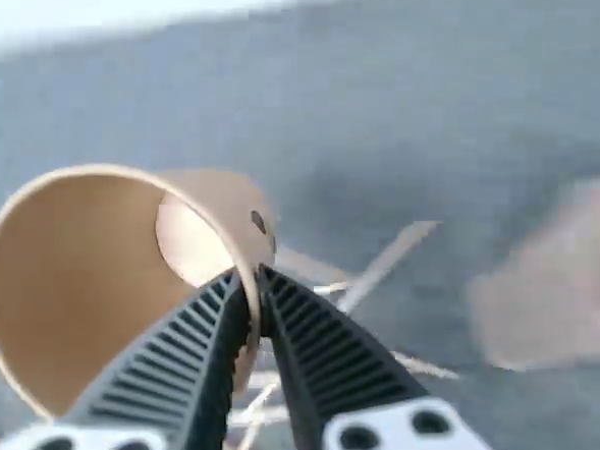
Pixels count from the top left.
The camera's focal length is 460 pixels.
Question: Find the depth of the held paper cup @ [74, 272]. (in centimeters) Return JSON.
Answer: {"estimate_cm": 16.1}

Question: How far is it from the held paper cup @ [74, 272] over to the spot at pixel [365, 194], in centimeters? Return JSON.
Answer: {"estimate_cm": 22.7}

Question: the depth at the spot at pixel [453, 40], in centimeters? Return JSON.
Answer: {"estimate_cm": 37.2}

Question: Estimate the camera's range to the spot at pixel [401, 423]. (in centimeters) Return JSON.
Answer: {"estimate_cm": 7.6}

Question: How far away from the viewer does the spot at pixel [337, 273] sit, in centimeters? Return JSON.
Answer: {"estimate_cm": 32.9}

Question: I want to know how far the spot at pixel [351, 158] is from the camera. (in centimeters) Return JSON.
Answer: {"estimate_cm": 35.0}

